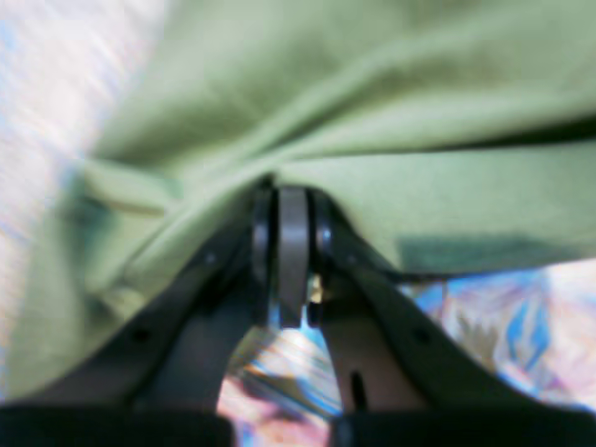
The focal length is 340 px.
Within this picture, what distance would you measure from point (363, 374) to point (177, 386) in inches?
1.56

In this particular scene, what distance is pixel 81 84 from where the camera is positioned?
28.8 centimetres

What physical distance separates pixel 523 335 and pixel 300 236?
0.335 feet

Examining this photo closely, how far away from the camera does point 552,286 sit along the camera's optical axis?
12.9 cm

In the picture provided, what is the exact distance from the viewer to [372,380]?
7.1cm

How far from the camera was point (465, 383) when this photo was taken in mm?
55

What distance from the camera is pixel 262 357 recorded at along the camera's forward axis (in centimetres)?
18.1

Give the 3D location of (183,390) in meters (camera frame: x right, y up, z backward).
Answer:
(-0.023, -0.033, -0.065)

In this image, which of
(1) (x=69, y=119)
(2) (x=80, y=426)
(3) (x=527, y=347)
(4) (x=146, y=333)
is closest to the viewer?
(2) (x=80, y=426)

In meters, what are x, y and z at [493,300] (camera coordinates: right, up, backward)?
(0.079, -0.031, -0.137)

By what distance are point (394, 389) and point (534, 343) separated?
10.1 centimetres

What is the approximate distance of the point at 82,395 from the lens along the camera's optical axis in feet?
0.164

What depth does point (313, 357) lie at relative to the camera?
0.168 meters

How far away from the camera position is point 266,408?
178 millimetres

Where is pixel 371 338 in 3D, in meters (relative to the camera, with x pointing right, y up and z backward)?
(0.015, -0.024, -0.070)

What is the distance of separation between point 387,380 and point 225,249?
50 millimetres

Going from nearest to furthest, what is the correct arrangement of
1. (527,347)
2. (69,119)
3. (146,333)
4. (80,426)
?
(80,426), (146,333), (527,347), (69,119)

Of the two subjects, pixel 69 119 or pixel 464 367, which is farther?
pixel 69 119

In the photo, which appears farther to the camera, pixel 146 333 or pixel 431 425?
pixel 146 333

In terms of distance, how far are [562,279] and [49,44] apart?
43.8 cm

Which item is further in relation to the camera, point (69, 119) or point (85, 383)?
point (69, 119)

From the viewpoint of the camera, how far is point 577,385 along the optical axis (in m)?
0.123
